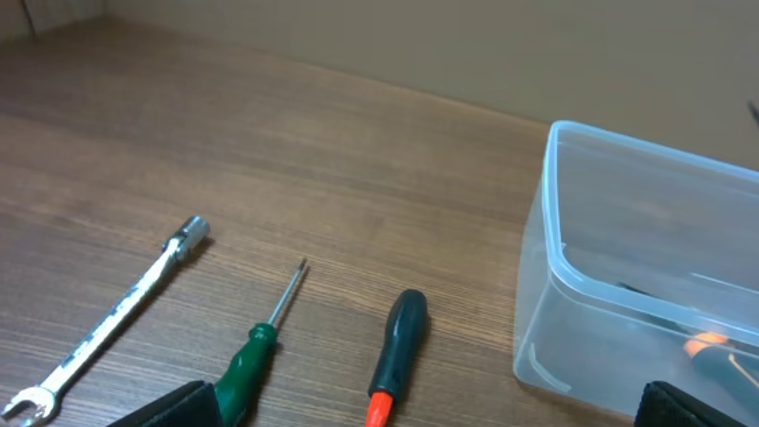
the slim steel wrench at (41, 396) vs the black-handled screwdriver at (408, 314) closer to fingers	black-handled screwdriver
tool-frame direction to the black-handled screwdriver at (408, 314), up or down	down
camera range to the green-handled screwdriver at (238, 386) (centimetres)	21.9
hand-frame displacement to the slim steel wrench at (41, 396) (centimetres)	left 18.2, down 8.1, forward 8.2
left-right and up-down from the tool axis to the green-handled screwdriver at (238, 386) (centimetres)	left 9.6, down 8.7
